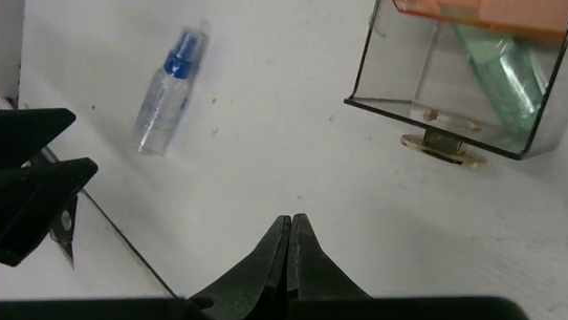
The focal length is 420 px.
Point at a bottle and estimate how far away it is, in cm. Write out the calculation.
Pixel: (165, 103)
Edges: (150, 83), (188, 97)
Size in pixels = sqrt((188 - 150)^2 + (97 - 83)^2) = 40 px
Actual size: about 3.6 cm
Distance from the camera = focal length * actual size / size in pixels = 420 * 3.6 / 40 = 37.8 cm
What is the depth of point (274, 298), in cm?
7.9
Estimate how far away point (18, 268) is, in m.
0.79
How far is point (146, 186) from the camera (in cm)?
44.8
